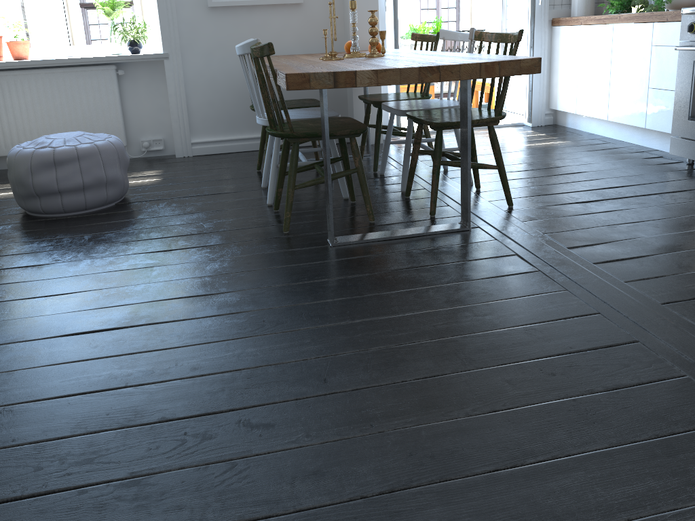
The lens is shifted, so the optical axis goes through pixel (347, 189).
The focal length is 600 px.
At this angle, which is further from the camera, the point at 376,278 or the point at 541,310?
the point at 376,278

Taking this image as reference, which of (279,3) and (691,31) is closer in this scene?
(691,31)

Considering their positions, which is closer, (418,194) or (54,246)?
(54,246)

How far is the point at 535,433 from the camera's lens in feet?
4.20

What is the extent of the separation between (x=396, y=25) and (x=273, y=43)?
36.9 inches

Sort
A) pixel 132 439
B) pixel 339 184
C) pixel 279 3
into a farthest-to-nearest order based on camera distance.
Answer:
pixel 279 3 > pixel 339 184 > pixel 132 439

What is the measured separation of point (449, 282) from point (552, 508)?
1013mm

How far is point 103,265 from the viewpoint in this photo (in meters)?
2.38

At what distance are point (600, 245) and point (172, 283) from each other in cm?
164

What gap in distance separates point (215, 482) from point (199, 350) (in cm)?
55

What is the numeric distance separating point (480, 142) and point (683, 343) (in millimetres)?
2989

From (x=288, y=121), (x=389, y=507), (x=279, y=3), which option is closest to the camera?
(x=389, y=507)

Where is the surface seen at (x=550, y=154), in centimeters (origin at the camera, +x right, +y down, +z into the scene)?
(135, -23, 396)

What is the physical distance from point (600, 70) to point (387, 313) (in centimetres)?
326

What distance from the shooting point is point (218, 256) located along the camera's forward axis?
95.5 inches

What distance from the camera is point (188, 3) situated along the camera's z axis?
4.28 meters

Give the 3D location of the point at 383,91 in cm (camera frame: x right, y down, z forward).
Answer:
(28, -77, 471)

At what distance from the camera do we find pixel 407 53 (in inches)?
134

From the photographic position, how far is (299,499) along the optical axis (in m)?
1.13

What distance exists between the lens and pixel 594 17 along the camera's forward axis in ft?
14.2

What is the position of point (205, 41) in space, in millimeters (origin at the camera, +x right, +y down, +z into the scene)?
(-1033, -1078, 4365)

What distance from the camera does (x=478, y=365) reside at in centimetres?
155

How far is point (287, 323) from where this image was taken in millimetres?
1827
